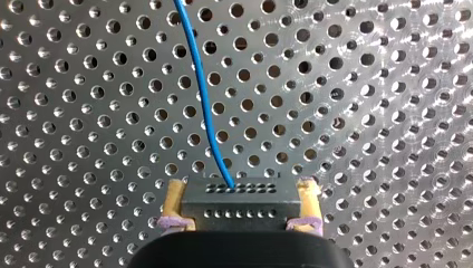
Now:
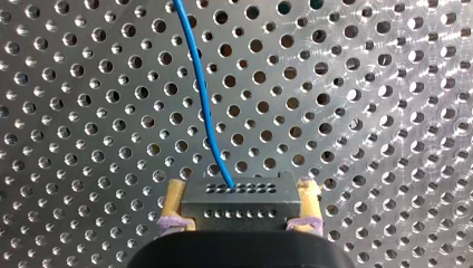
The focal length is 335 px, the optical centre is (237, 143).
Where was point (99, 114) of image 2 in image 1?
[112, 106]
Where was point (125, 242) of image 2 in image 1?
[136, 235]
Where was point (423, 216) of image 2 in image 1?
[431, 210]
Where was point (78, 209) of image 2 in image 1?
[90, 201]
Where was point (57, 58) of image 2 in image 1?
[70, 49]
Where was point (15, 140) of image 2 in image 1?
[26, 131]
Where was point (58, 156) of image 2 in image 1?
[70, 149]
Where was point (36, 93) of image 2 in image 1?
[48, 84]
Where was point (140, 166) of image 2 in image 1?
[152, 160]
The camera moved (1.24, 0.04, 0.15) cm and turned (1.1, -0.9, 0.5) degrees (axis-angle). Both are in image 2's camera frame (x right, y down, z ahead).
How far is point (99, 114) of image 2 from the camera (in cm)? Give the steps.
Same point in image 1: (112, 106)
Lens distortion: small
Corrected for the turn = (112, 106) rotated by (-1.1, 0.9, -0.5) degrees = (118, 114)
Disparity in x = 118 - 99 = 19 px
Pixels from centre = 118 - 237 = -119 px
Depth = (focal length * move right - pixels from centre * move ahead) / disparity = (335 * 1.24 - (-119) * 0.15) / 19 = (415.4 - (-17.85)) / 19 = 433.25 / 19 = 22.8 cm
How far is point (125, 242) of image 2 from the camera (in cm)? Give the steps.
Same point in image 1: (136, 235)
Lens distortion: small
Corrected for the turn = (136, 235) rotated by (-1.1, 0.9, -0.5) degrees = (142, 242)
Disparity in x = 142 - 125 = 17 px
Pixels from centre = 142 - 237 = -95 px
Depth = (focal length * move right - pixels from centre * move ahead) / disparity = (335 * 1.24 - (-95) * 0.15) / 17 = (415.4 - (-14.25)) / 17 = 429.65 / 17 = 25.3 cm
